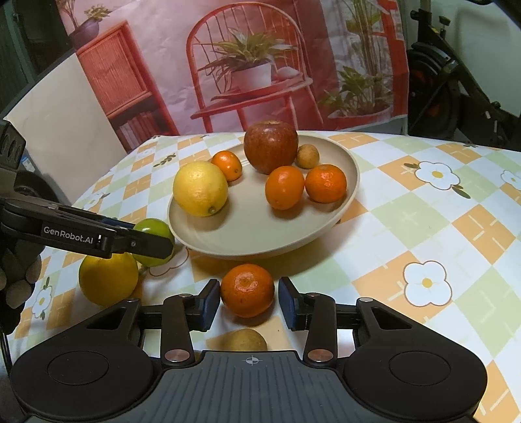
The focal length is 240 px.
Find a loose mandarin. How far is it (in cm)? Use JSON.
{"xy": [247, 290], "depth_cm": 13.2}
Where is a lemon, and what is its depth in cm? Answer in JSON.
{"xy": [200, 189], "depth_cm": 22.0}
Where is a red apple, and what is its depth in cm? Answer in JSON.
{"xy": [271, 146], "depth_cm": 23.8}
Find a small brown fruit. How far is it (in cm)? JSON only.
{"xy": [244, 340], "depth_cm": 12.9}
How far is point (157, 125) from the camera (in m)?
0.748
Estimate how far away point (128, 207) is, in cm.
33.8
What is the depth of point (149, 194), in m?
0.345
